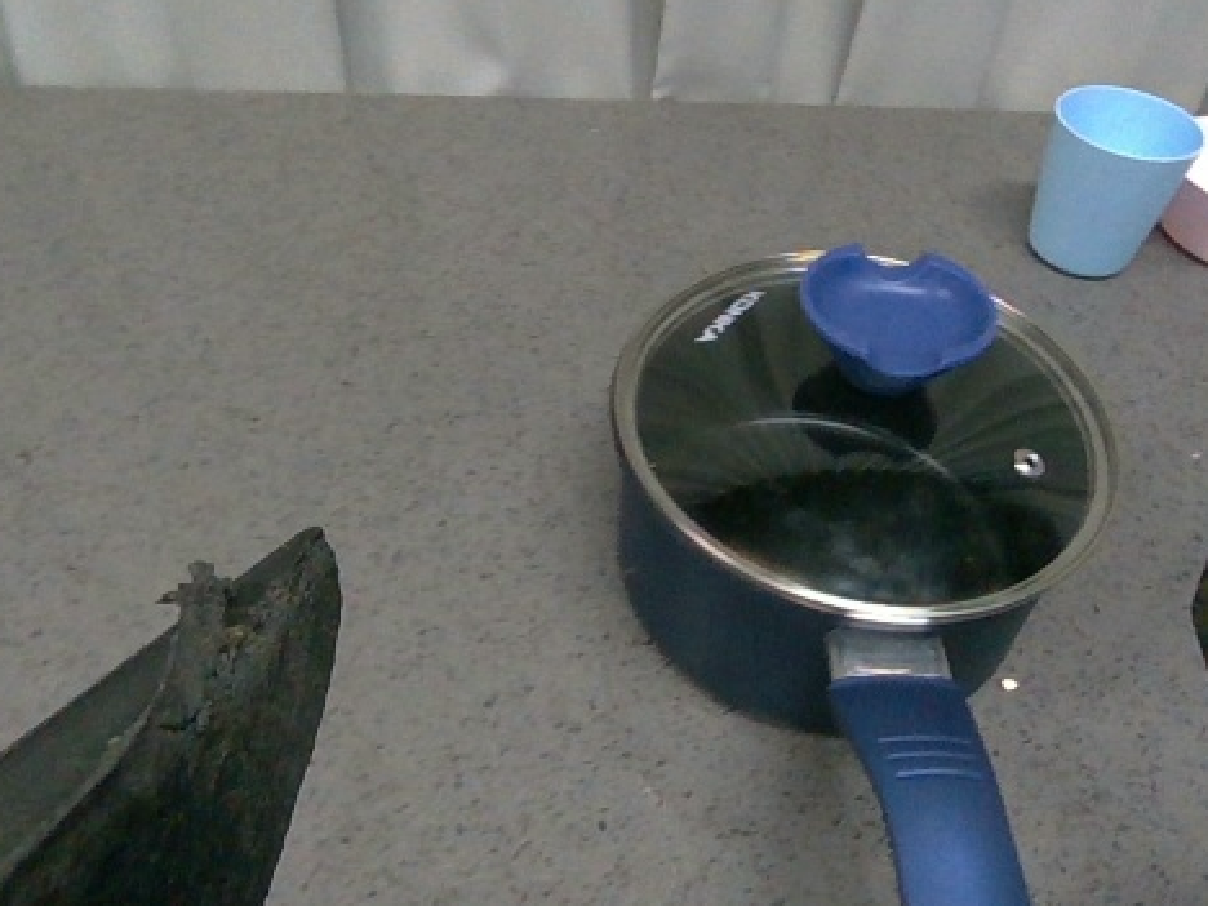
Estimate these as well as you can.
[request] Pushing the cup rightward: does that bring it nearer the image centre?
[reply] no
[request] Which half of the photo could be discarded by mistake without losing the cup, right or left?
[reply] left
